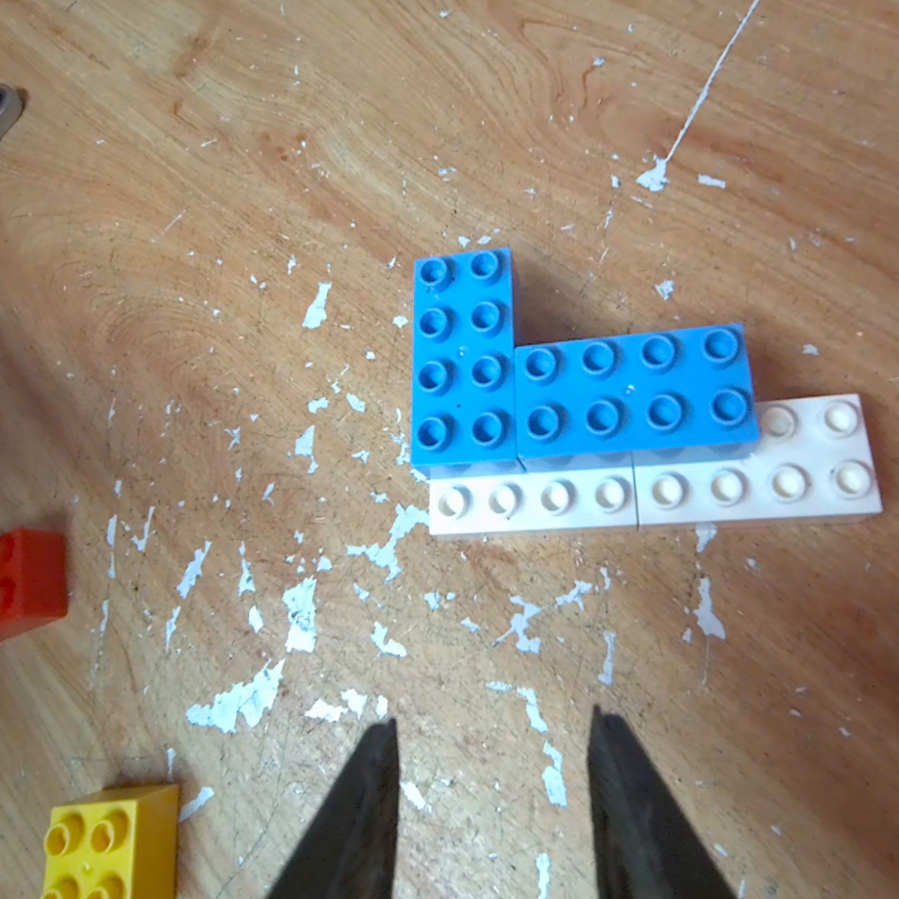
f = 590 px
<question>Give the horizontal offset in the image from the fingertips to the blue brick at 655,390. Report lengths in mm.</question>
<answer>right by 43 mm</answer>
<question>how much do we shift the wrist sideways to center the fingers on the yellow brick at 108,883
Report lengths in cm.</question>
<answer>left by 11.8 cm</answer>
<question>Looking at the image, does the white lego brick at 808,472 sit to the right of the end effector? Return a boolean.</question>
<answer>true</answer>
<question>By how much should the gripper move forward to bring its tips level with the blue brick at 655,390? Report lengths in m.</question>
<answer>0.087 m</answer>
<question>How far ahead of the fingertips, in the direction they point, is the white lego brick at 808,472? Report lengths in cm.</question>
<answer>8.7 cm</answer>
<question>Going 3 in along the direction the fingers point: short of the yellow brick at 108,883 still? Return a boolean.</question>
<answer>false</answer>
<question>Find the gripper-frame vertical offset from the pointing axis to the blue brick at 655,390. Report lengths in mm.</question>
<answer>up by 20 mm</answer>
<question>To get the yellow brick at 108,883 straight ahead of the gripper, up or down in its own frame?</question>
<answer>down</answer>
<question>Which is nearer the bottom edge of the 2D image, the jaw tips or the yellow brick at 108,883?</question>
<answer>the yellow brick at 108,883</answer>
